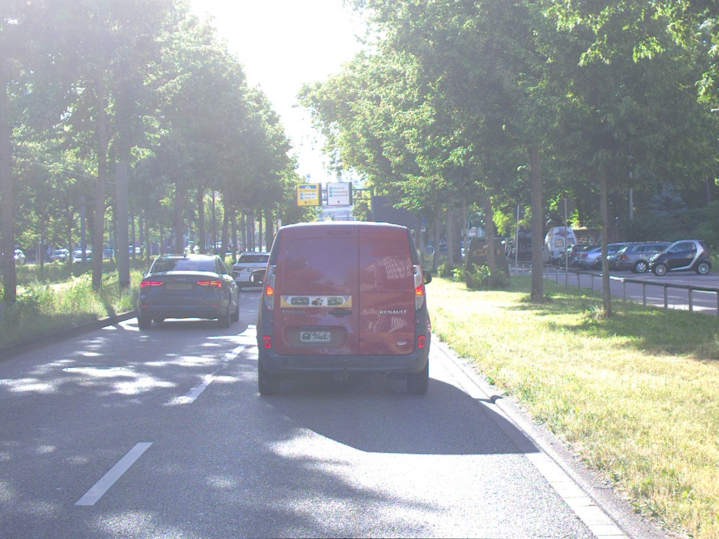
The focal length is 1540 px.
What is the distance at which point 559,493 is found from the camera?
31.6 feet

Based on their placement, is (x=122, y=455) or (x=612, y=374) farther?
(x=612, y=374)

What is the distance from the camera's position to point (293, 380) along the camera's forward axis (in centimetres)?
1509

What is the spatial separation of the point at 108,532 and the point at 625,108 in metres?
21.0

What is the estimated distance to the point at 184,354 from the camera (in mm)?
21377

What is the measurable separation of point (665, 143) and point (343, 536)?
2034cm

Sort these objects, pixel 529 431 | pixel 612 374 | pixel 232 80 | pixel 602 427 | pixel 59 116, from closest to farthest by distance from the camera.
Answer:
pixel 602 427 → pixel 529 431 → pixel 612 374 → pixel 59 116 → pixel 232 80

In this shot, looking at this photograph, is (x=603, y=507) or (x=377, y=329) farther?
(x=377, y=329)

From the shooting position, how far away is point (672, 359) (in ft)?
59.8

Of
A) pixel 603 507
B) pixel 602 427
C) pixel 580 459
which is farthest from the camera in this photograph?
pixel 602 427

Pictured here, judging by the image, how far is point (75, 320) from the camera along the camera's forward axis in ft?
86.9

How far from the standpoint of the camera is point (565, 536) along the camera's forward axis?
8166 mm

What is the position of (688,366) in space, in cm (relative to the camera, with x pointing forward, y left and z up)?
(1752, -375, -109)

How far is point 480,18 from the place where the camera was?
34619 mm

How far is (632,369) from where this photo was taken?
57.2ft

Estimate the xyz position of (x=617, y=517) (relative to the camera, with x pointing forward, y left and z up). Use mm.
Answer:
(8633, -1447, -1383)

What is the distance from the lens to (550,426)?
501 inches

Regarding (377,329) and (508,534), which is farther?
(377,329)

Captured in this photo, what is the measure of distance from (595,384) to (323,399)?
273 centimetres

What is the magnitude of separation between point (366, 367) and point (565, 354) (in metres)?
6.02

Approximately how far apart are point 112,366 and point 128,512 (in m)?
10.6

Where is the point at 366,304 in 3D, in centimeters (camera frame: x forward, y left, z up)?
(1463, -6, -34)

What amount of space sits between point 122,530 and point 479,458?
3.50m
